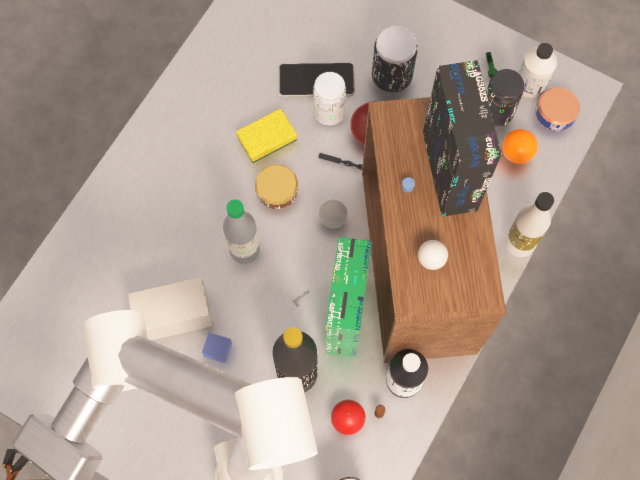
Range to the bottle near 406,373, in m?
1.70
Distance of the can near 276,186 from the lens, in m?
1.92
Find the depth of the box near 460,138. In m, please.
1.40
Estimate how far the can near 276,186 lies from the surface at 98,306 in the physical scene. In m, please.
0.41
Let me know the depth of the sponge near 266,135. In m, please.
1.96
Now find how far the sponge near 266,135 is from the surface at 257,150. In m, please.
0.04
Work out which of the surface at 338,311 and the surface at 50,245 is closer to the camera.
surface at 338,311
